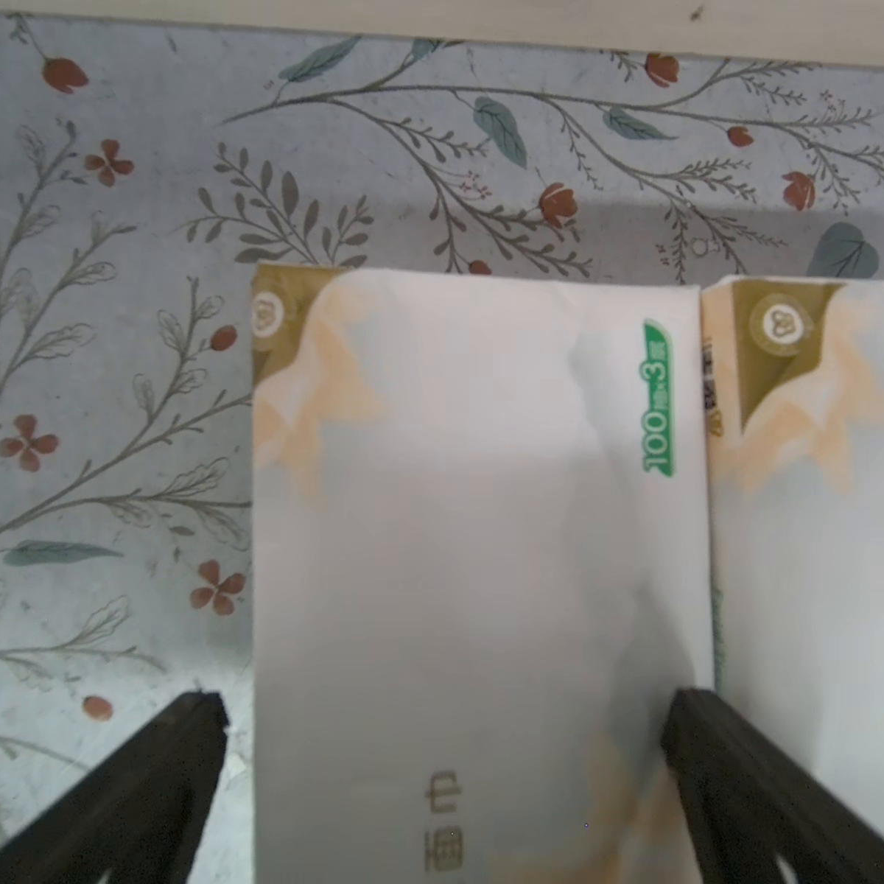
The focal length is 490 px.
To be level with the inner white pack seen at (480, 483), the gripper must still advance 1.2 centimetres.
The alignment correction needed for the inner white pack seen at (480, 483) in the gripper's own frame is 0.4 centimetres right and 4.2 centimetres up.
